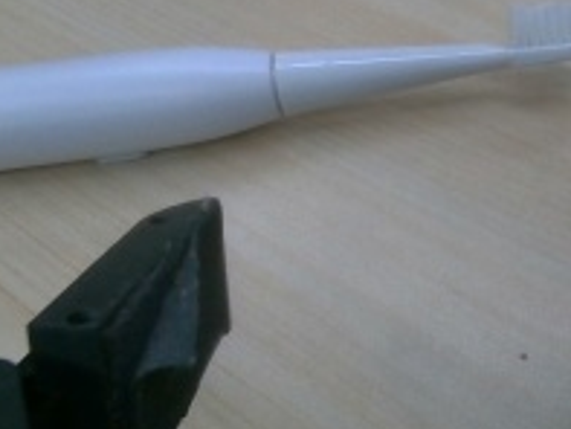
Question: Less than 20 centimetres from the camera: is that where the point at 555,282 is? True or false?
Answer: True.

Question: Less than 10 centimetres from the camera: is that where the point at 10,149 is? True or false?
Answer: False.

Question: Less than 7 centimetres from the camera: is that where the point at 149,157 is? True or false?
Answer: False.

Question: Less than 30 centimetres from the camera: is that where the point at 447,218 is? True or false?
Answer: True.

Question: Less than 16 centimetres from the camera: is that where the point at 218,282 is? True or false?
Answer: True.

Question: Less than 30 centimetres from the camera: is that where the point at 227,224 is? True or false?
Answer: True.

